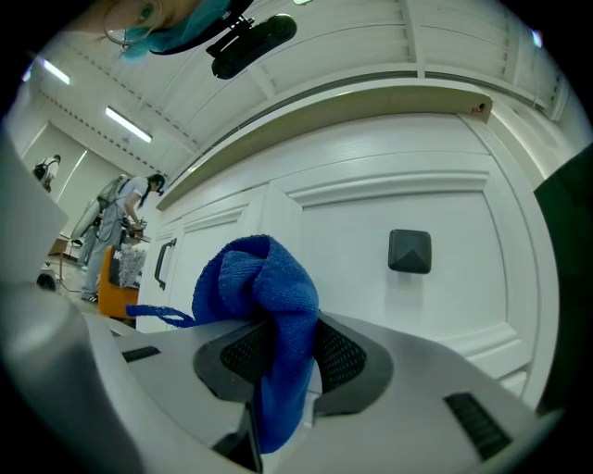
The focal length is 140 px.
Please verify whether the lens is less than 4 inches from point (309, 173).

no

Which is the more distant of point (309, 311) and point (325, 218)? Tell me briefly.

Comparing point (309, 311) with point (325, 218), the object at greater depth is point (325, 218).

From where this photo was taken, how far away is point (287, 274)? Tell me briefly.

The z-distance from the camera to point (287, 274) is 3.3 inches.

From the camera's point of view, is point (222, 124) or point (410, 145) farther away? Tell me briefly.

Comparing point (410, 145) with point (222, 124), the object at greater depth is point (222, 124).

